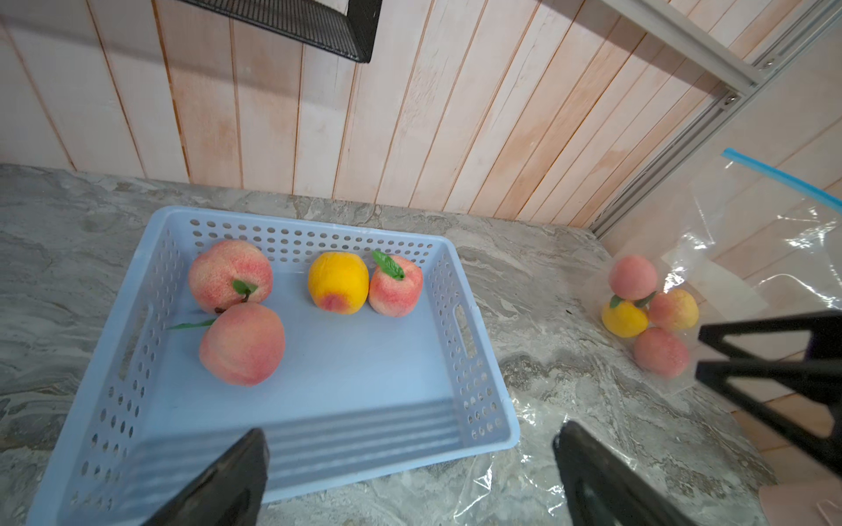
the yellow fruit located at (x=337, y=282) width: 7.0 centimeters
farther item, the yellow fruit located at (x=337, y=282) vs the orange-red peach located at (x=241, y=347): the yellow fruit
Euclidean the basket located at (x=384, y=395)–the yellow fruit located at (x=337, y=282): 13.4 centimeters
